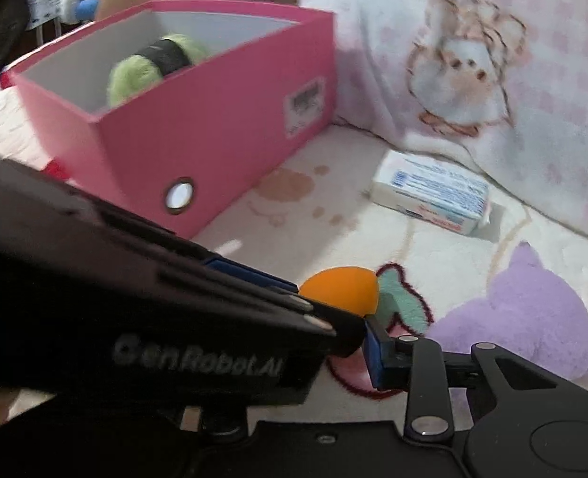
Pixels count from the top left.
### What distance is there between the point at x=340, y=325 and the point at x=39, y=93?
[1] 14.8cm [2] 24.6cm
2

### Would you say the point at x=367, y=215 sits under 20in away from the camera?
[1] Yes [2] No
1

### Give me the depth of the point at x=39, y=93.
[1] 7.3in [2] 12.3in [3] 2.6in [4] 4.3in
1

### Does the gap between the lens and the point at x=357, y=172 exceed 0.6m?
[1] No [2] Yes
1

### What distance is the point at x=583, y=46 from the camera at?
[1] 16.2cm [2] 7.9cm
1

